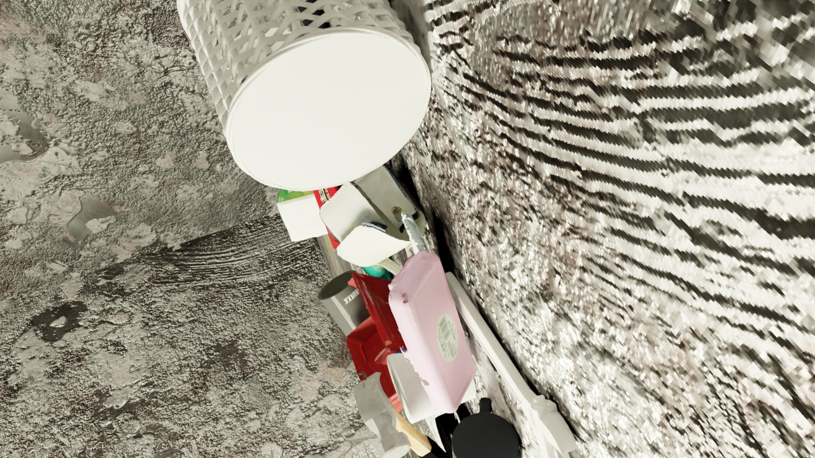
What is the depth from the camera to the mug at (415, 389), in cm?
78.1
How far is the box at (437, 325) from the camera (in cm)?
65.2
